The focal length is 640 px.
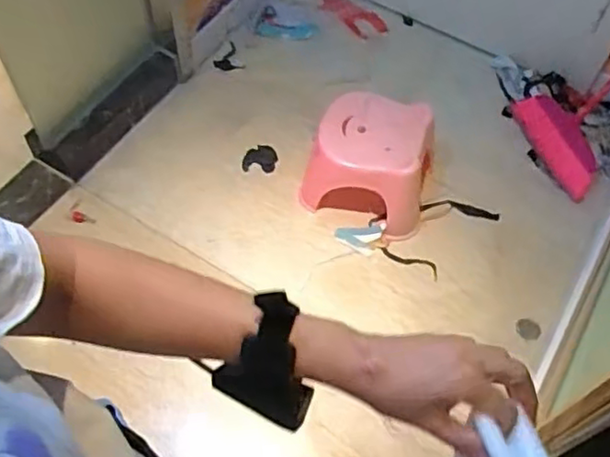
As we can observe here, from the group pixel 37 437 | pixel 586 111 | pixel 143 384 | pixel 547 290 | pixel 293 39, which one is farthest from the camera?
pixel 293 39

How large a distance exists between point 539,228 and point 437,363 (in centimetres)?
143.5

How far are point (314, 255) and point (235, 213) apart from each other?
10.28 inches

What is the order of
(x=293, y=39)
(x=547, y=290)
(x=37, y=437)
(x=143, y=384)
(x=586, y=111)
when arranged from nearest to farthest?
(x=37, y=437), (x=143, y=384), (x=547, y=290), (x=586, y=111), (x=293, y=39)

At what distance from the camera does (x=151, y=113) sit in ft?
6.063

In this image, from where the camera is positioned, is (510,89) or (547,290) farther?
(510,89)

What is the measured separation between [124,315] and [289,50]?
5.994 feet

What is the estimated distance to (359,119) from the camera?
5.370 ft

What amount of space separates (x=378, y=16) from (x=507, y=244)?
3.214ft

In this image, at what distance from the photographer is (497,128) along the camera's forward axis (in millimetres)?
1958

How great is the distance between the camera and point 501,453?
0.397 metres

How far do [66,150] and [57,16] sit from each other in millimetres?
386

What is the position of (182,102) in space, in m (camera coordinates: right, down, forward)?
(-0.366, -0.377, 1.904)

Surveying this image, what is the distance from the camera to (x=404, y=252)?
169.0 cm

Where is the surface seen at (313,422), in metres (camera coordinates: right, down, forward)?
(0.020, 0.443, 1.457)

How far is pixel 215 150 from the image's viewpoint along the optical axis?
6.070 ft

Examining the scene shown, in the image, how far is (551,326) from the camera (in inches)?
62.04

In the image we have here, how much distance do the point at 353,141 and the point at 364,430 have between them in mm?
698

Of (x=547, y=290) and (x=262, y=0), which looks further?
(x=262, y=0)

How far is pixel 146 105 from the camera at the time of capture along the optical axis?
6.011 feet

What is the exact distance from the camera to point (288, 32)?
2.139 metres

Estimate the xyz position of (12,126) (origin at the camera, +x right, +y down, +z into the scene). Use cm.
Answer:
(-80.4, -28.1, 175.4)
